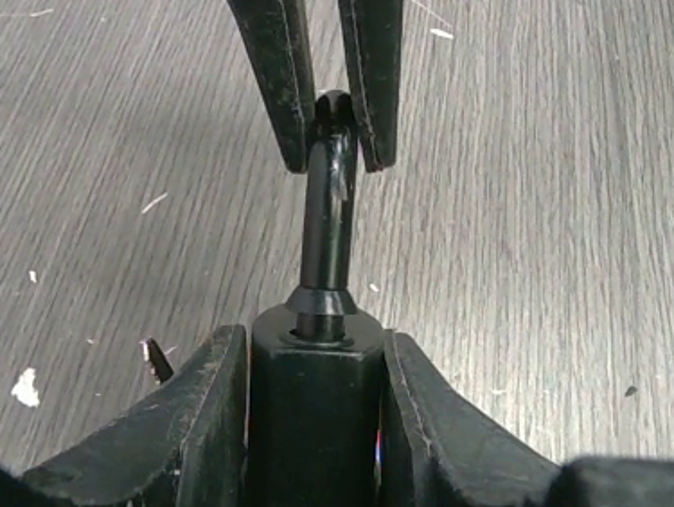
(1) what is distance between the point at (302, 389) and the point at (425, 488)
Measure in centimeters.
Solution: Somewhere around 4.4 cm.
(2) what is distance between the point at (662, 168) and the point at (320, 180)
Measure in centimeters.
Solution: Somewhere around 15.9 cm.
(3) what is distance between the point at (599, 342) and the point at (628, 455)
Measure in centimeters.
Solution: Somewhere around 3.1 cm.
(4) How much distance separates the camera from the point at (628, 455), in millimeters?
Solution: Somewhere near 189 mm.
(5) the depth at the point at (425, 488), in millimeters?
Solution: Estimated at 72 mm.
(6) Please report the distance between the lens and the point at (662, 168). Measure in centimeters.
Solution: The point at (662, 168) sits about 23.5 cm away.
